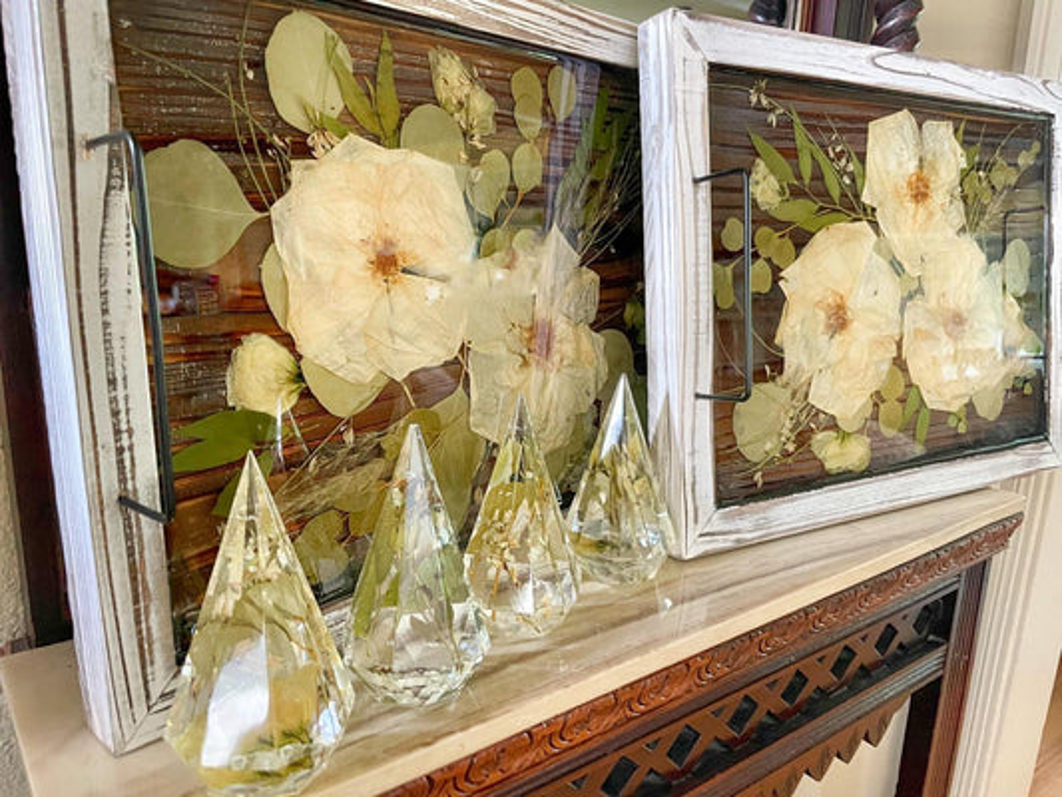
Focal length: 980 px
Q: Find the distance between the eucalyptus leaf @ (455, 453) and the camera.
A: 17.7 inches.
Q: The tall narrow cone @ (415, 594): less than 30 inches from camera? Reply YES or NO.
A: YES
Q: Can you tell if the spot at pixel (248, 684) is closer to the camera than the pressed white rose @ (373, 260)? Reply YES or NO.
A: YES
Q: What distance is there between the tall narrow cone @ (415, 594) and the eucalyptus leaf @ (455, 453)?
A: Approximately 3.5 inches.
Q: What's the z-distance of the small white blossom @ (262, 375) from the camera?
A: It's 14.9 inches away.
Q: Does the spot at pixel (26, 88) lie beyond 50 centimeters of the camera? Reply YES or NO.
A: NO
